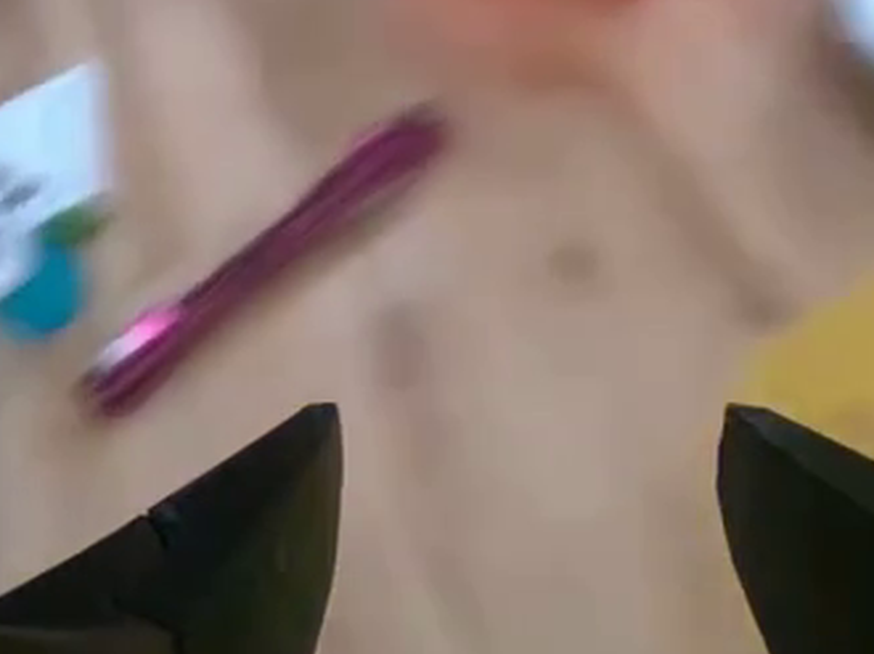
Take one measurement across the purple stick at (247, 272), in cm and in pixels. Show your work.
Real size ≈ 16.8 cm
Endpoints: (89, 401), (441, 116)
Size in pixels = sqrt((441 - 89)^2 + (401 - 116)^2) = 453 px
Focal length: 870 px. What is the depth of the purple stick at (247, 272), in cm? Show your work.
Distance from the camera = focal length * real size / size in pixels = 870 * 16.8 / 453 = 32.3 cm
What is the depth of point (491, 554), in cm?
25.6
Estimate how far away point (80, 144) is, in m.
0.372
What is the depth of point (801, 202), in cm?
27.3
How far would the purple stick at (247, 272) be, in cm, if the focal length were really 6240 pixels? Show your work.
Distance from the camera = focal length * real size / size in pixels = 6240 * 16.8 / 453 = 231.4 cm
